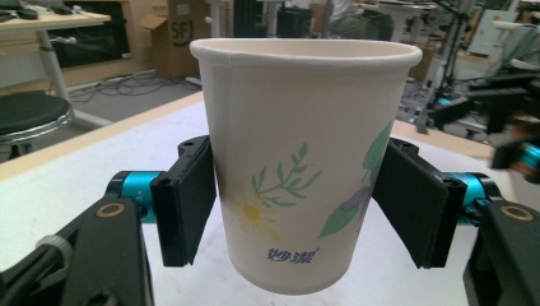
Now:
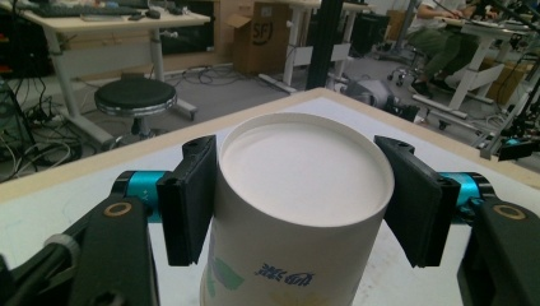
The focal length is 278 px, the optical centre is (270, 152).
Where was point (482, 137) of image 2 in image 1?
[410, 113]
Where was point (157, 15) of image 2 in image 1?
[33, 15]
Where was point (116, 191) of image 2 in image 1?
on the gripper
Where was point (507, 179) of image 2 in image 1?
[448, 152]
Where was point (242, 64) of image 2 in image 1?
[166, 68]
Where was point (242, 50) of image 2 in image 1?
[163, 53]
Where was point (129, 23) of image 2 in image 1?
out of view
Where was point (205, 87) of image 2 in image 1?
[125, 98]
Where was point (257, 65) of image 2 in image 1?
[183, 68]
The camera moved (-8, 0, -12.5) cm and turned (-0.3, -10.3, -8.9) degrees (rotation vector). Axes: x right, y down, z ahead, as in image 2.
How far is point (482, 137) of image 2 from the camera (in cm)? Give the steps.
Same point in image 1: (410, 113)
Lens distortion: small
Corrected for the turn = (410, 113) rotated by (0.3, 10.3, 8.9) degrees = (485, 136)
Parallax in x = 485 - 482 = 3 px, too small to triangulate
Estimated depth ≈ 199.9 cm
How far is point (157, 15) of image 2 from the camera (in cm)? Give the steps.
Same point in image 1: (33, 15)
Lens distortion: small
Corrected for the turn = (33, 15) rotated by (0.3, 10.3, 8.9) degrees = (128, 1)
Parallax in x = 128 - 157 = -29 px
Pixels from centre = 128 - 270 = -142 px
Depth = (focal length × move right - pixels from centre × move ahead) / parallax = (278 × (-8) - (-142) × (-12.5)) / (-29) = (-2224 - 1775) / (-29) = -3999 / (-29) = 137.9 cm
